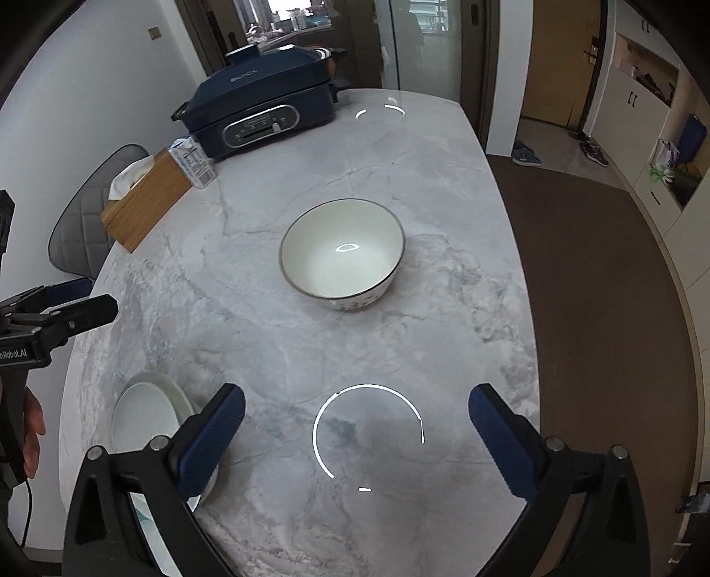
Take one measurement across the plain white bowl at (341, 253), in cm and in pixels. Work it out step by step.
Physical size ~ 11.0 cm
Edges: (317, 298), (366, 200)
Size in the image = sqrt((366 - 317)**2 + (298 - 200)**2) = 110 px
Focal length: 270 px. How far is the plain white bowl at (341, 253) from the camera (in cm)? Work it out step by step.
Depth = focal length * physical size / size in the image = 270 * 11.0 / 110 = 27.0 cm
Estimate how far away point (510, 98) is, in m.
1.003
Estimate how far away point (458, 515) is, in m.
0.175
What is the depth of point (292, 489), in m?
0.206
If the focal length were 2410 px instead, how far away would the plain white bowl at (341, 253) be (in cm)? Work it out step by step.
Depth = focal length * physical size / size in the image = 2410 * 11.0 / 110 = 241.0 cm
